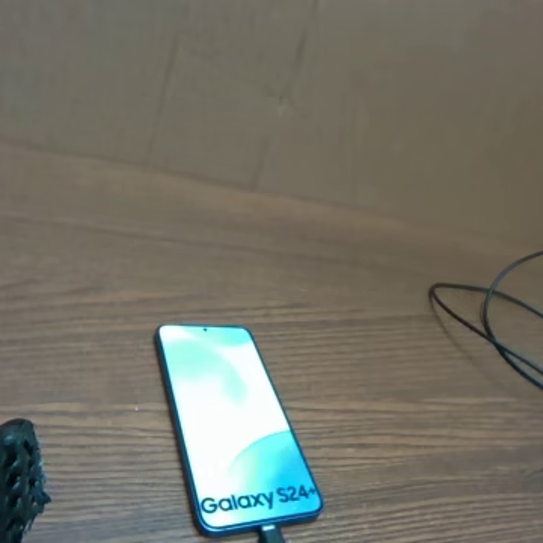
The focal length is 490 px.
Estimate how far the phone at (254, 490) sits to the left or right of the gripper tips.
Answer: Left 1.4 cm.
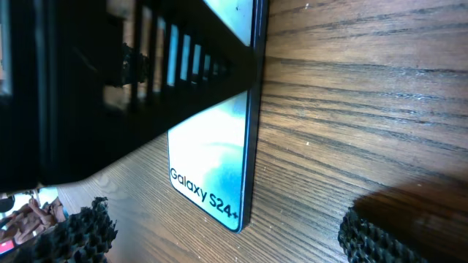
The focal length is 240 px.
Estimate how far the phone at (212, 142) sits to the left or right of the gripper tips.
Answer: Left 1.2 cm.
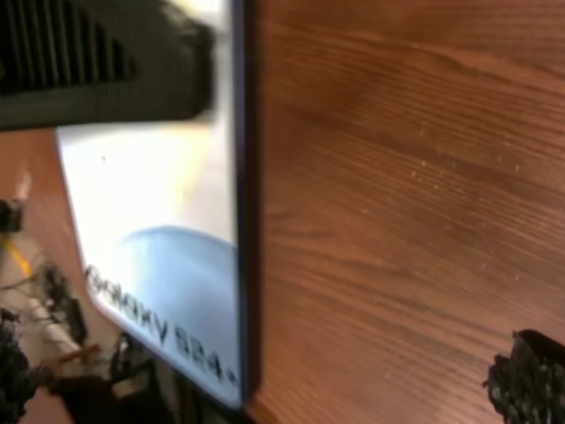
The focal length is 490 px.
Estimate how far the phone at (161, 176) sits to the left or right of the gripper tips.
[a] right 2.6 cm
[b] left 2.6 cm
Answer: b
